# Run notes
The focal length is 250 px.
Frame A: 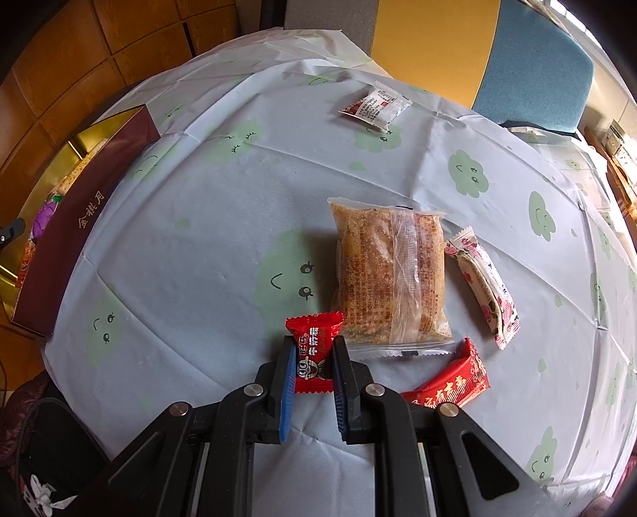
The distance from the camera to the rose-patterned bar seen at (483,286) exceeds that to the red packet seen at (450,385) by 1in.
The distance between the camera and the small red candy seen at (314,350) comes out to 4in.
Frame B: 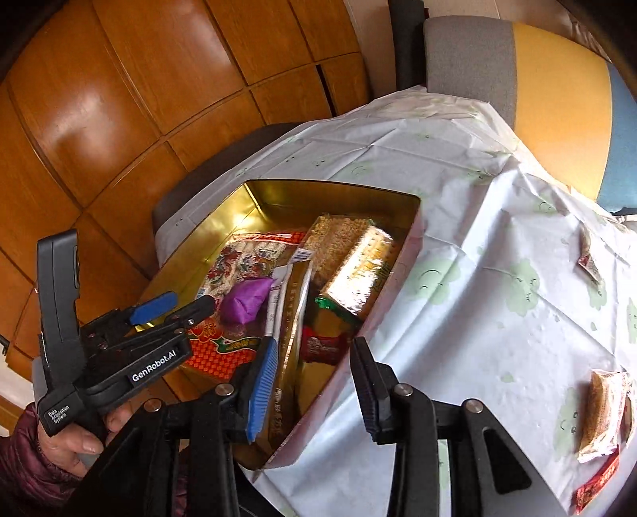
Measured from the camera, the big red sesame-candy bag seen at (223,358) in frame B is 9in away.
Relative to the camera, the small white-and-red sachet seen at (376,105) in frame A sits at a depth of 8in.
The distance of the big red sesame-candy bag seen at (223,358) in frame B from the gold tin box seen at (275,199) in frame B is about 10in.
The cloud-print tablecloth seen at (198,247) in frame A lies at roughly 6in from the camera.
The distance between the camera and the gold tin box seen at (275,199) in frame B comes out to 14in.
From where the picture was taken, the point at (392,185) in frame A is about 7in away.
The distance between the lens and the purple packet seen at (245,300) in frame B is 9in.
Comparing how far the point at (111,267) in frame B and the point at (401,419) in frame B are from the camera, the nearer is the point at (401,419) in frame B.
